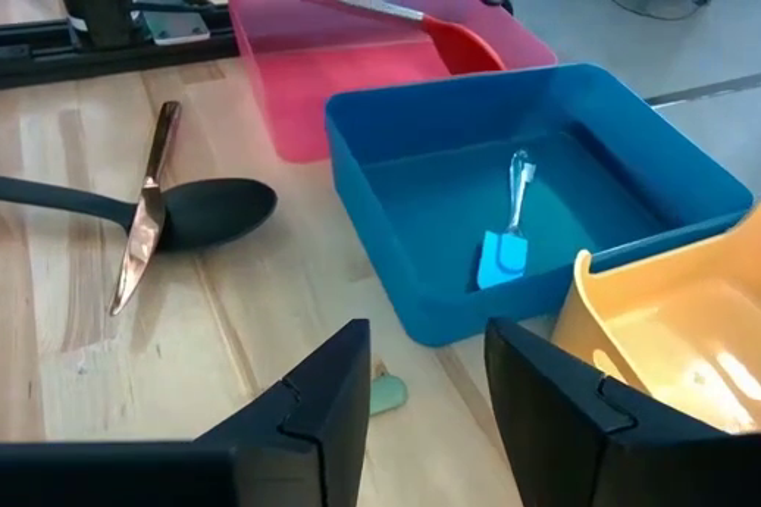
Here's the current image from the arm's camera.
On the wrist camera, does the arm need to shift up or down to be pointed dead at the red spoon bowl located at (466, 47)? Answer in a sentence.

In image space, the end effector points at the red spoon bowl located at (466, 47) after moving up.

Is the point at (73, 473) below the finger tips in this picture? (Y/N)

Y.

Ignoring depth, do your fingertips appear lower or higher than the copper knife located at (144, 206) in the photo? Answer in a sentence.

In the photo, the fingertips appear lower than the copper knife located at (144, 206).

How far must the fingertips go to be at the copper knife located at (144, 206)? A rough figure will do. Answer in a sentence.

From the end effector fingertips to the copper knife located at (144, 206) it is 27 cm.

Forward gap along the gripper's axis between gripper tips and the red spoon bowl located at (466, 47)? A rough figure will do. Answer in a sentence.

Along where the gripper points, the separation between its tips and the red spoon bowl located at (466, 47) is 42 cm.

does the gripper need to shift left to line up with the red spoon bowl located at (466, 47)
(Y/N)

N

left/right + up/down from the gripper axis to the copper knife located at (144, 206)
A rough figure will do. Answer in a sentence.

To center the copper knife located at (144, 206) on the tool axis, the gripper moves 17 cm left and 2 cm down.

